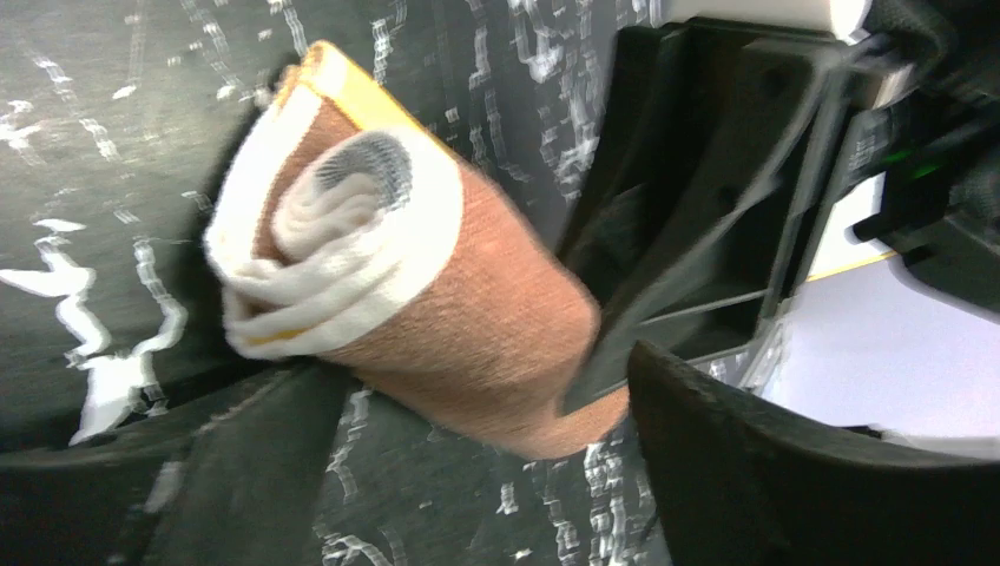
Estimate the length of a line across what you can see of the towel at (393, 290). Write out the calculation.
Physical size ~ 13.8 cm
Opposite edges: (236, 155), (578, 450)
Size in the image = sqrt((578 - 236)**2 + (450 - 155)**2) = 452 px
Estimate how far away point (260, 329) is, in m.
0.114
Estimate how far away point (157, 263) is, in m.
0.114
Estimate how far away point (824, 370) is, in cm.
72.4
